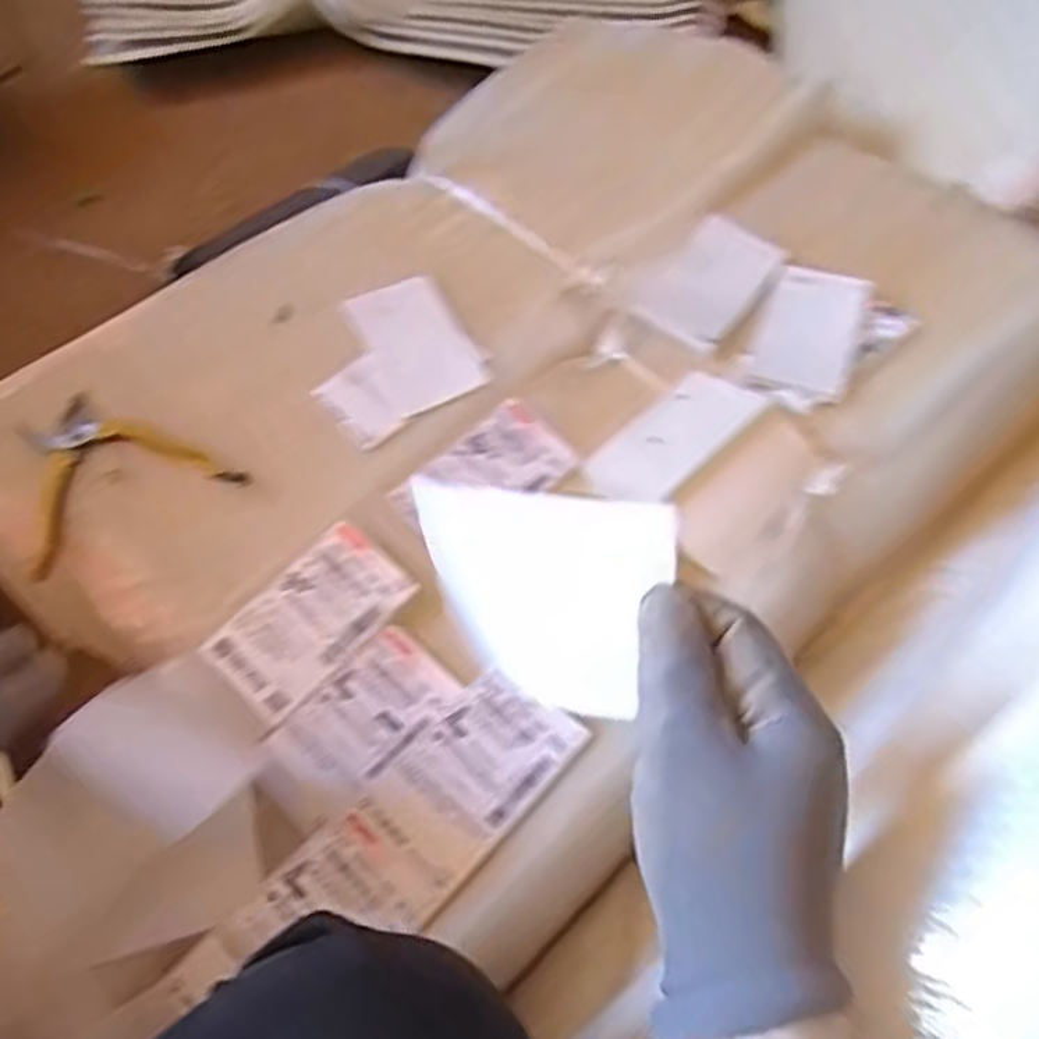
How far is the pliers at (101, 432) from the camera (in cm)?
66.5
